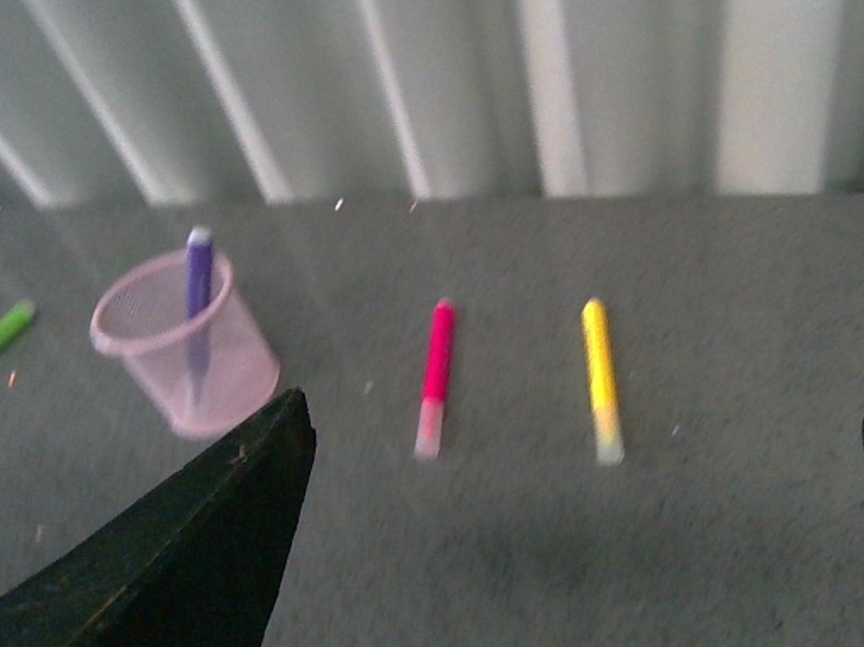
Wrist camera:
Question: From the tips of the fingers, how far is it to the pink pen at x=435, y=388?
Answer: Around 0.378 metres.

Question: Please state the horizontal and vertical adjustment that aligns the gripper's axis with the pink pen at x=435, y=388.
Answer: 0.071 metres left, 0.240 metres down.

